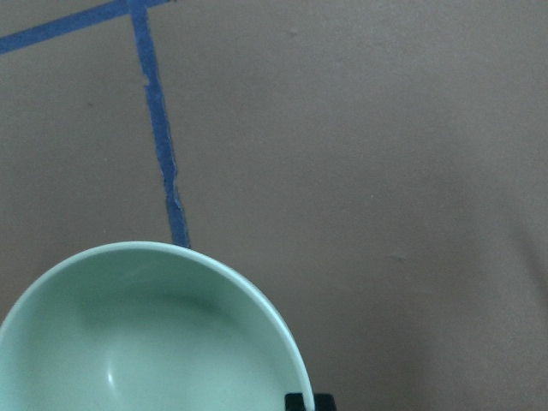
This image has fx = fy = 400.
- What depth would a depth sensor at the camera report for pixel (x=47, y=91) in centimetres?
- 23 centimeters
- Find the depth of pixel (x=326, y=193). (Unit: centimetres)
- 20 centimeters
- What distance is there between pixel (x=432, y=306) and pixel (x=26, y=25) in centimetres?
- 27 centimeters
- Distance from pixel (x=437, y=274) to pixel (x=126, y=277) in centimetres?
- 15 centimeters
